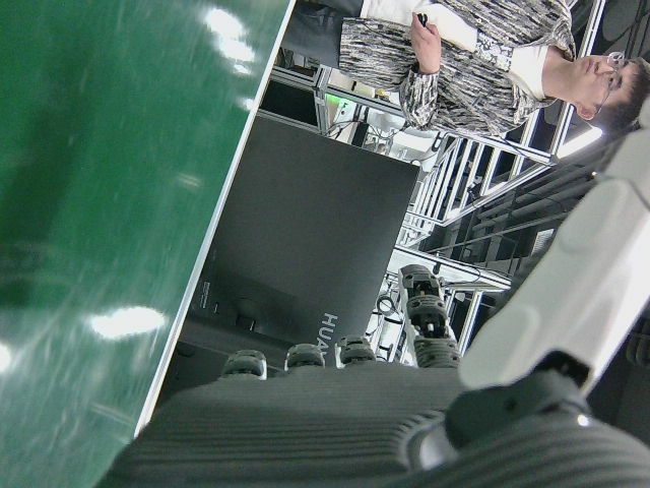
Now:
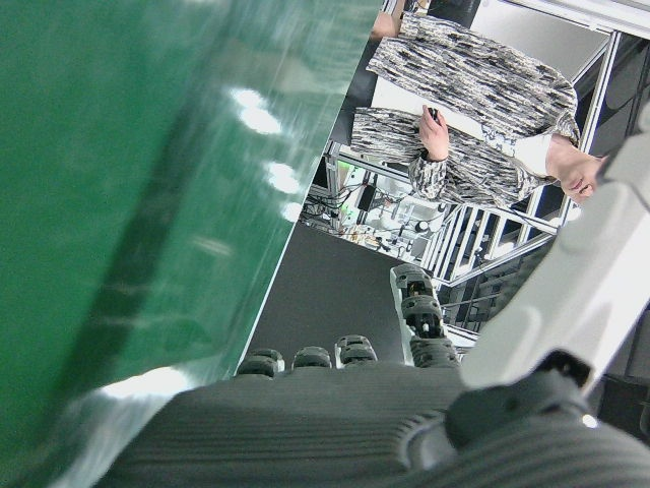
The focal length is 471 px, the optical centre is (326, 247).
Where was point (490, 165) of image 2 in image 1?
[483, 83]
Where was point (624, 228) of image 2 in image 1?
moved
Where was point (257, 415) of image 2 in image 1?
on the gripper
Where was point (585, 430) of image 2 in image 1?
on the gripper
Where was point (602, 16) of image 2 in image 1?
out of view
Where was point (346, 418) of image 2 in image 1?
on the gripper
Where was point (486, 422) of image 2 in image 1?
on the gripper
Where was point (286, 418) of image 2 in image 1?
on the gripper
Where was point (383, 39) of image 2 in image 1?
out of view
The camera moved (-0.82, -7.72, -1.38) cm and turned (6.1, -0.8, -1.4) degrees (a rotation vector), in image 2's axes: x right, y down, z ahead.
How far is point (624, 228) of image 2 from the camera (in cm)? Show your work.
Match in image 1: it moved, so can't triangulate
Depth ≈ 7.5 cm
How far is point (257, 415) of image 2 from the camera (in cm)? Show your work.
Match in image 1: it moves with the camera, so can't triangulate
Depth ≈ 8.3 cm
